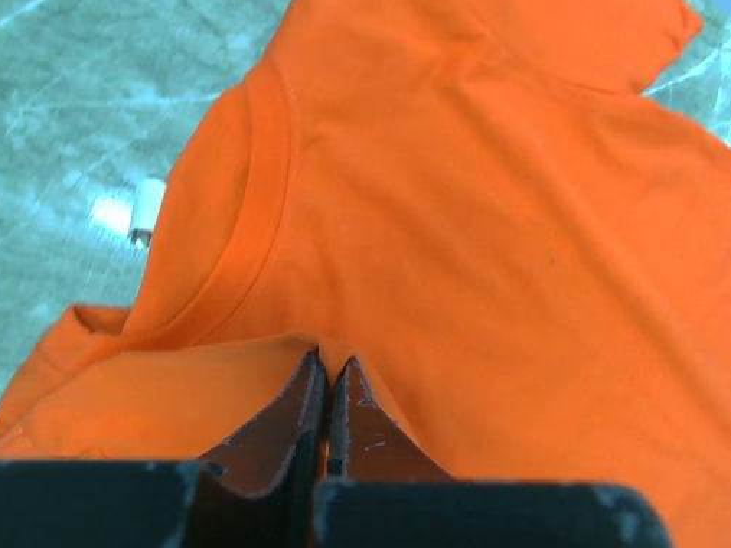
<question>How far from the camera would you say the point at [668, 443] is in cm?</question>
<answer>34.3 cm</answer>
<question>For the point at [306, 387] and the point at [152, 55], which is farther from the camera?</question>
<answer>The point at [152, 55]</answer>
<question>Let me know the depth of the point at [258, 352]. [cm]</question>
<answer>24.9 cm</answer>
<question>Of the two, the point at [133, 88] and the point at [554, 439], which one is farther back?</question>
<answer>The point at [554, 439]</answer>
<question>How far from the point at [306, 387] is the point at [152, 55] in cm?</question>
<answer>22.9 cm</answer>
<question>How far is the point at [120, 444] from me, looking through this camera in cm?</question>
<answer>23.6 cm</answer>
